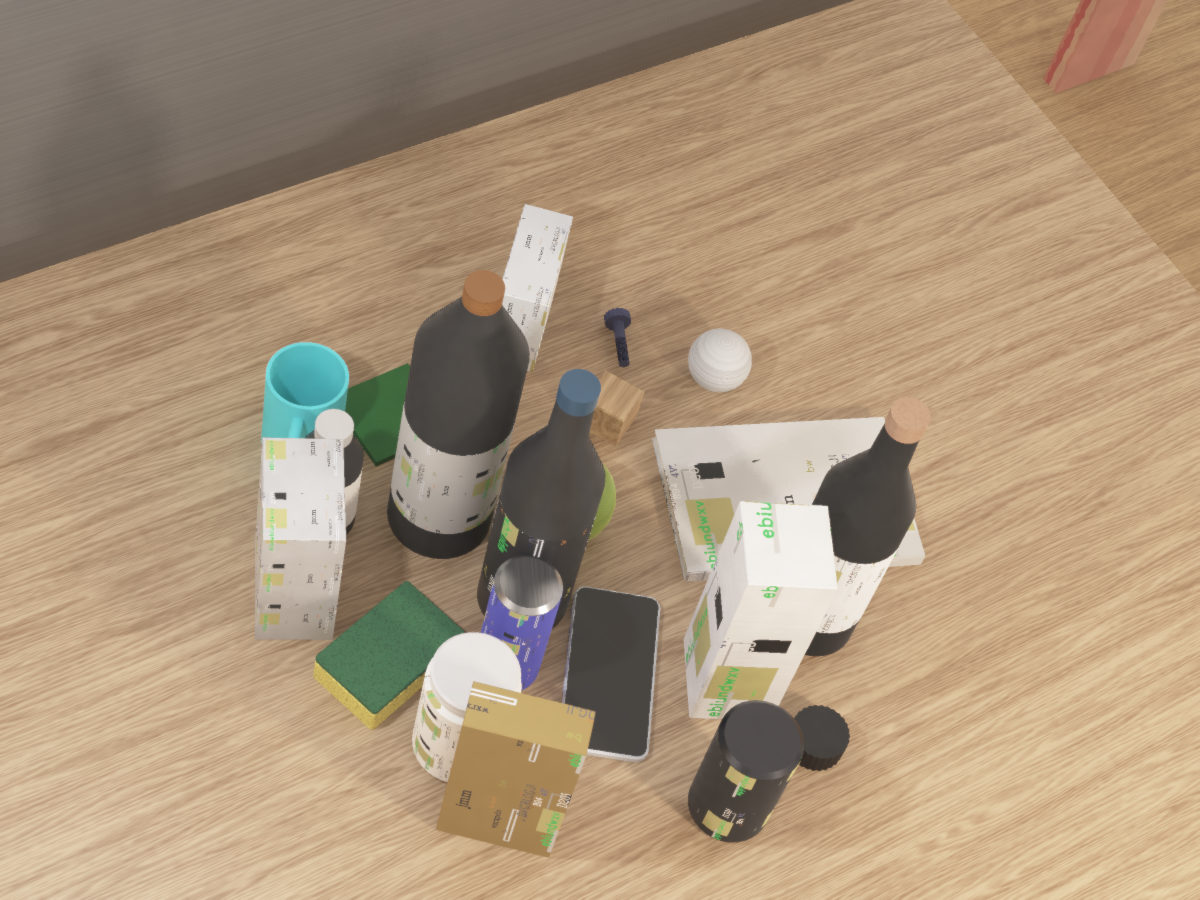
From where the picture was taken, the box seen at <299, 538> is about 1.61 meters away.
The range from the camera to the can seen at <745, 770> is 1.60 meters.
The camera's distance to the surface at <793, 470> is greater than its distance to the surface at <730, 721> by 0.27 meters.
